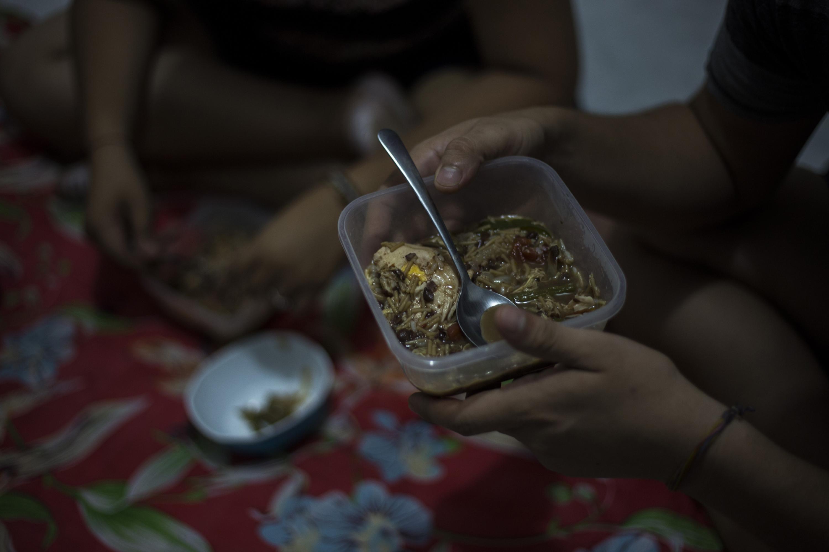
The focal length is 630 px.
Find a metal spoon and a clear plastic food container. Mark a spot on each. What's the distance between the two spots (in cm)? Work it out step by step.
Metal spoon: at (468, 289), depth ≈ 32.9 cm
Clear plastic food container: at (458, 214), depth ≈ 38.0 cm
Offset in the image plane ≈ 4.5 cm
Depth offset = 38.0 - 32.9 = 5.1 cm
Total distance = √(offset in the image plane² + depth offset²) = √(4.5² + 5.1²) = 6.8 cm
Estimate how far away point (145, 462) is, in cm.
50.9
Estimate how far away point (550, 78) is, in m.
0.555
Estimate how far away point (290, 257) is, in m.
0.541
